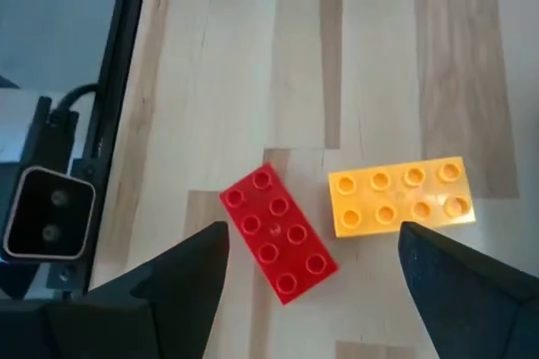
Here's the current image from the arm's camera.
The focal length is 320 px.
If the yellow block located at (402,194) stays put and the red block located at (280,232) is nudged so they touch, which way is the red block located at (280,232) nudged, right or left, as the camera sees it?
right
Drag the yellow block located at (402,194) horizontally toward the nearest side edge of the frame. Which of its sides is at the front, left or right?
right
